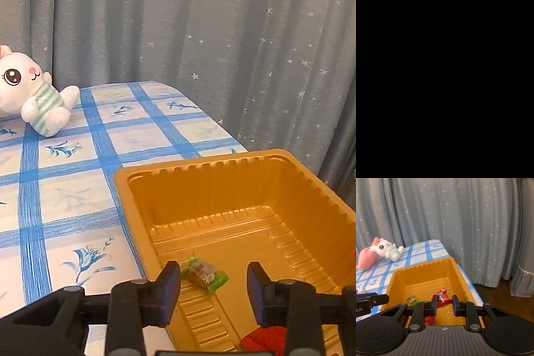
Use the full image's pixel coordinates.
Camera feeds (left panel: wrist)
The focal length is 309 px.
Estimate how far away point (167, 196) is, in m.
0.324
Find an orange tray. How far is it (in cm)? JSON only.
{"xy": [223, 176], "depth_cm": 34.9}
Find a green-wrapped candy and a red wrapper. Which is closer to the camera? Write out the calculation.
Green-wrapped candy: pixel (205, 273), depth ≈ 27.1 cm
Red wrapper: pixel (262, 340), depth ≈ 22.5 cm
Depths: 22.5 < 27.1
Closer to the camera: red wrapper
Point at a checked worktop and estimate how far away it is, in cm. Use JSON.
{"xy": [30, 179], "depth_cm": 35.3}
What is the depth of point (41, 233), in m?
0.290
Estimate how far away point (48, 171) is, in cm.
37.1
